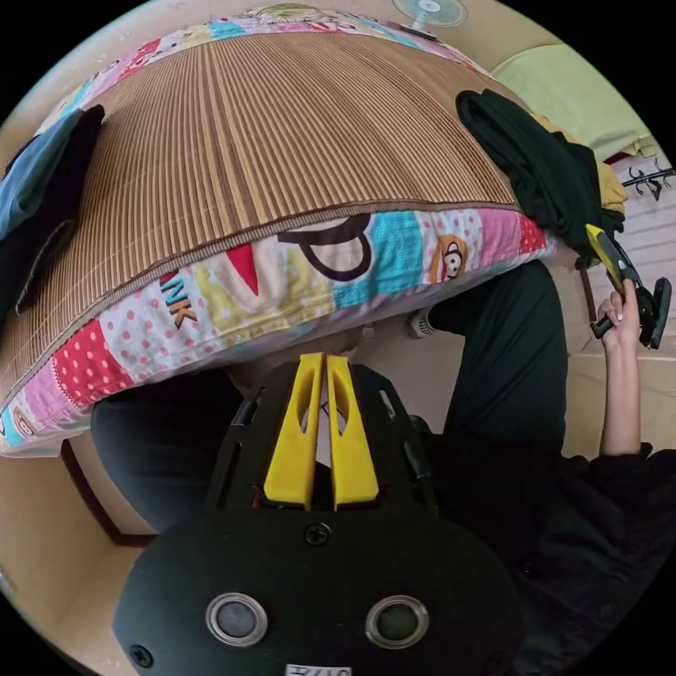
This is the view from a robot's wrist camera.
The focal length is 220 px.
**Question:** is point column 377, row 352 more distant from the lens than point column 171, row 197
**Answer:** yes

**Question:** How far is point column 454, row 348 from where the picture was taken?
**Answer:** 931 mm

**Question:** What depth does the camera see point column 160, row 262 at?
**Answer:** 149 mm

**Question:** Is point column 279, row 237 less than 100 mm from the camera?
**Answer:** no

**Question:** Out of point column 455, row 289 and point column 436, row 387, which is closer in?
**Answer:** point column 455, row 289

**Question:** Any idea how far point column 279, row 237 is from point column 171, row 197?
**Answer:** 125 mm

